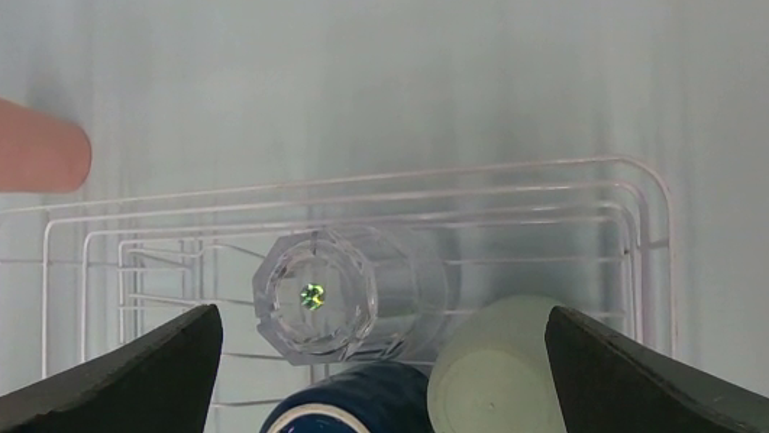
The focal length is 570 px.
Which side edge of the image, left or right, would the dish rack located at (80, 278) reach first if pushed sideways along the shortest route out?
left
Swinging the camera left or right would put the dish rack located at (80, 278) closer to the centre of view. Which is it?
left
